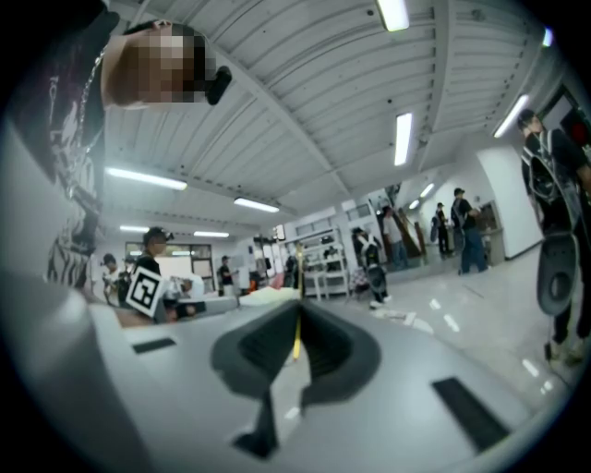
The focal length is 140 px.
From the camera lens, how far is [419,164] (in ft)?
8.25

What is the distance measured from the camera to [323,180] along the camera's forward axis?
10.747 feet

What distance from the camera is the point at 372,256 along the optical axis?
2.24 metres

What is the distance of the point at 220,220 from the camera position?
4341 millimetres

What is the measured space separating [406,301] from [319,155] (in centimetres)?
299.5

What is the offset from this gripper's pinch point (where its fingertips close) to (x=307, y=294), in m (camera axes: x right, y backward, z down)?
(0.248, -3.880, 1.803)

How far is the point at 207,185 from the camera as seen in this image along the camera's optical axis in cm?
232.0

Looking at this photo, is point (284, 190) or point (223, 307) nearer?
point (223, 307)

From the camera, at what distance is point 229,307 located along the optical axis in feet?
0.71

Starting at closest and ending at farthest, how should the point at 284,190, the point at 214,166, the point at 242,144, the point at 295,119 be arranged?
the point at 295,119 < the point at 242,144 < the point at 214,166 < the point at 284,190

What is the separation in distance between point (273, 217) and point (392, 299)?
4536mm

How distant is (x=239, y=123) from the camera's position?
1408 mm

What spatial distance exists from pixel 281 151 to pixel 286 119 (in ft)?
2.56

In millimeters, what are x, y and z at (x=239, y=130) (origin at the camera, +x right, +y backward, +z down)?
(-807, -1517, -1369)

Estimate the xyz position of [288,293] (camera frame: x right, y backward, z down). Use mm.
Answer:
(-150, -1721, 789)

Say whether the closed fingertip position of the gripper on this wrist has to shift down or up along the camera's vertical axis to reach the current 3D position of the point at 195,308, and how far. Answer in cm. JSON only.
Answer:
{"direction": "down", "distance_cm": 7.2}

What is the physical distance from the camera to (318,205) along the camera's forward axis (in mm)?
4530

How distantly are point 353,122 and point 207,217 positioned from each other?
4468mm

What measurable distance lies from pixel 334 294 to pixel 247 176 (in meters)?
3.75

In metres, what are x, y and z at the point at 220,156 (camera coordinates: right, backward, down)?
(-1.266, -1.856, -1.215)

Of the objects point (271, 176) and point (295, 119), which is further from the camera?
point (271, 176)

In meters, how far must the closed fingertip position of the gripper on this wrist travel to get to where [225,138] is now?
2.24

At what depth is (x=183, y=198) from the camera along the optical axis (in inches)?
100.66

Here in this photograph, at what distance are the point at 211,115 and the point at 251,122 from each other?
0.50 metres

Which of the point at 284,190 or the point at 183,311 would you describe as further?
the point at 284,190

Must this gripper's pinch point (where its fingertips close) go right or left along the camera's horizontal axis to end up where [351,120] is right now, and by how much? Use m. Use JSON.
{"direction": "right", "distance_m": 0.756}

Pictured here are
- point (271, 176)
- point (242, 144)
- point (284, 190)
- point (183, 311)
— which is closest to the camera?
point (183, 311)
